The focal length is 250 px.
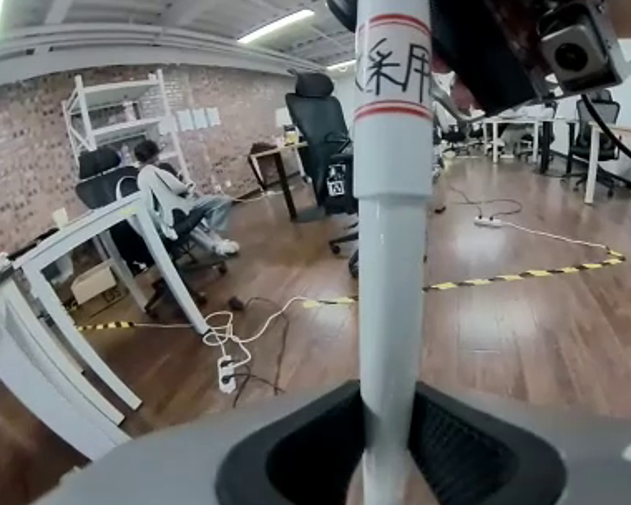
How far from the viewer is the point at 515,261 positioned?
1093 millimetres

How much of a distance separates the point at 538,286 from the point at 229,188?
14.008ft

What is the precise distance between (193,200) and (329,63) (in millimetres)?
5226

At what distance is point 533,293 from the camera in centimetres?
86.5

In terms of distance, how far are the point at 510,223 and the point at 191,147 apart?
4.057m

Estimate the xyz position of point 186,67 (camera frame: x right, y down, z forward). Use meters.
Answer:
(-2.074, -2.719, 3.276)

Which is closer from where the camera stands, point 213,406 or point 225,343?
point 213,406

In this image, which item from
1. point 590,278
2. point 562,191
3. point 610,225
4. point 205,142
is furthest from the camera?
point 205,142

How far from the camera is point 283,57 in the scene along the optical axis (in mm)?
4334

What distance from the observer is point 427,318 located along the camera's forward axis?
38.85 inches

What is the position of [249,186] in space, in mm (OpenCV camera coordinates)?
(-1192, -1160, 4527)

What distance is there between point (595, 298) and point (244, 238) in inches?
107.36

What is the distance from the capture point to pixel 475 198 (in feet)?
6.704

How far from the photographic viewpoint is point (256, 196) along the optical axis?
4355 millimetres

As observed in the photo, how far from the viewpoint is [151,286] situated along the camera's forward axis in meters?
1.939

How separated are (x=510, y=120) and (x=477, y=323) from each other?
12.462ft

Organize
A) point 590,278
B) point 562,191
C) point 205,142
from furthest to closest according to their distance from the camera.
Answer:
1. point 205,142
2. point 562,191
3. point 590,278

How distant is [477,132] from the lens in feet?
13.669

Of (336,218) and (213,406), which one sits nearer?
(213,406)

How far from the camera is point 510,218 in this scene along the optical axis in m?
1.526

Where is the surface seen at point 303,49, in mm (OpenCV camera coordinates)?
(-474, -4190, 4498)

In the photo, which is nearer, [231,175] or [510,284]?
[510,284]

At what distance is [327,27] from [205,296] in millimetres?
4822
